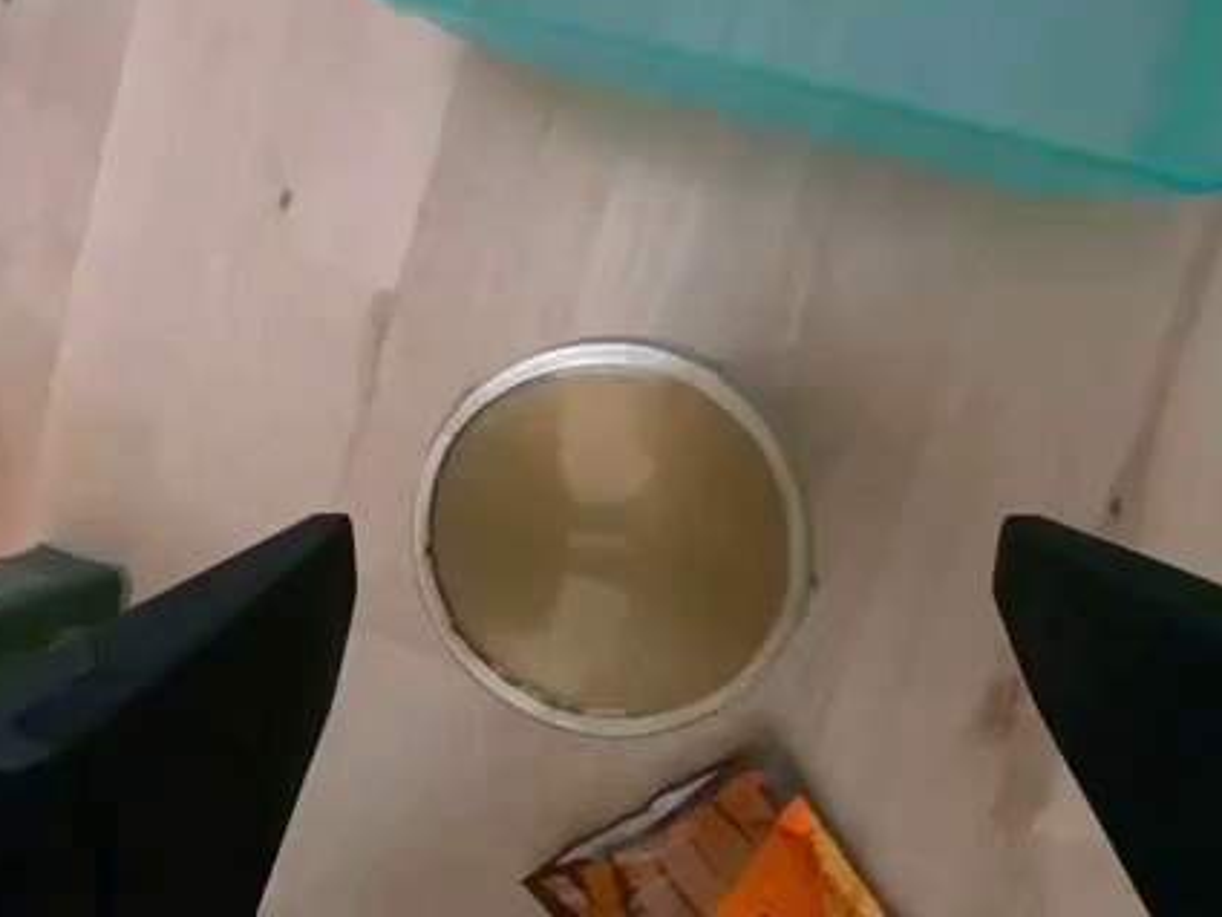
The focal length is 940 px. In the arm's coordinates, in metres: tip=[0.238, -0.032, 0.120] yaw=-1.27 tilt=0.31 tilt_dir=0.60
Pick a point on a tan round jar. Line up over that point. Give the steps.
Tan round jar: pixel (615, 540)
Where the gripper would land: (674, 532)
Offset right in the image ≈ -0.008 m
Offset up in the image ≈ -0.002 m
Image right, in the arm's axes = (cos(yaw), sin(yaw)) = (cos(-1.27), sin(-1.27)) = (0.296, -0.955)
Image up, in the arm's axes = (-sin(yaw), cos(yaw)) = (0.955, 0.296)
Move = offset right * image right + offset up * image up = -0.008 * (0.296, -0.955) + (-0.002) * (0.955, 0.296) = (-0.004, 0.007) m
Target = tip + move = (0.238, -0.032) + (-0.004, 0.007) = (0.234, -0.025) m
Distance to move = sqrt((-0.004)^2 + 0.007^2) = 0.008 m
Lined up before moving (within 0.02 m)? 0.008 < 0.02, so yes
